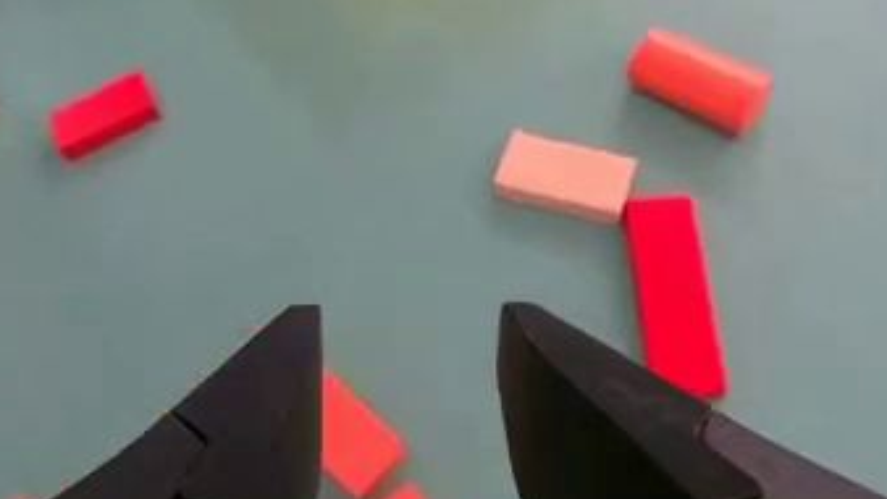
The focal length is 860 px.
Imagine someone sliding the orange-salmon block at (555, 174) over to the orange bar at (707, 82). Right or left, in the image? Right.
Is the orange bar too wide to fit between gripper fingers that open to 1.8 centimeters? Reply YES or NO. YES.
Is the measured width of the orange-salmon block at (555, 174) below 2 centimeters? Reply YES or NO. NO.
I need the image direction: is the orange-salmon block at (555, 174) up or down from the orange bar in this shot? Down.
